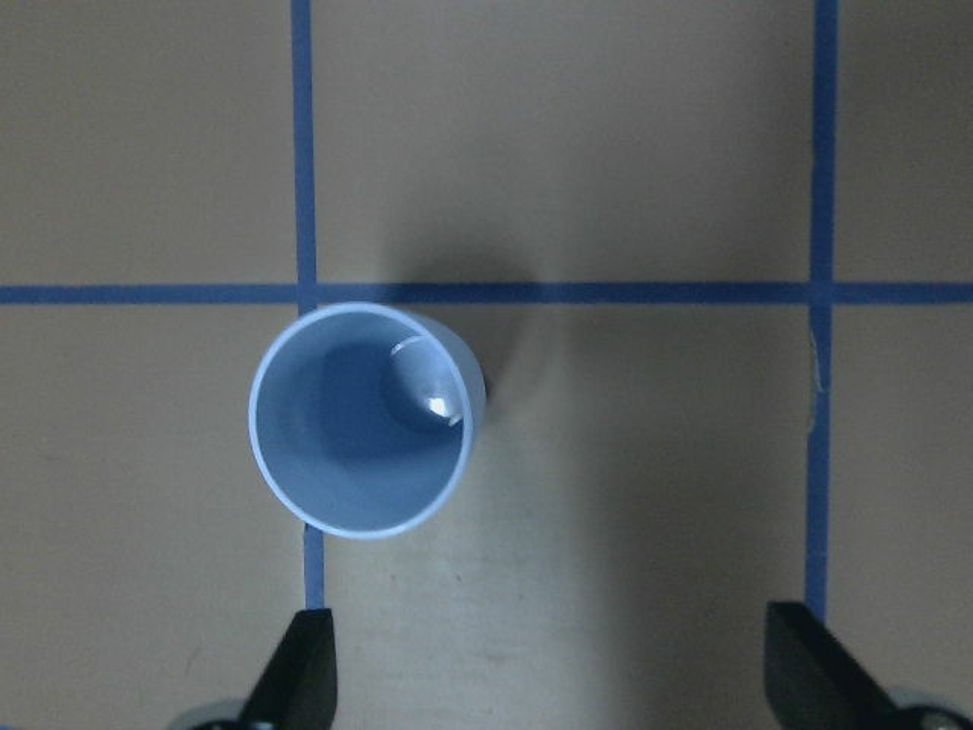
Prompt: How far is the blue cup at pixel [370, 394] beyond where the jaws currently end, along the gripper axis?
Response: 18 cm ahead.

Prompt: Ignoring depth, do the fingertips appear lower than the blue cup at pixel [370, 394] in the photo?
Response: Yes.

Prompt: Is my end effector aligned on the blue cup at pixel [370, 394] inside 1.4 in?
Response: no

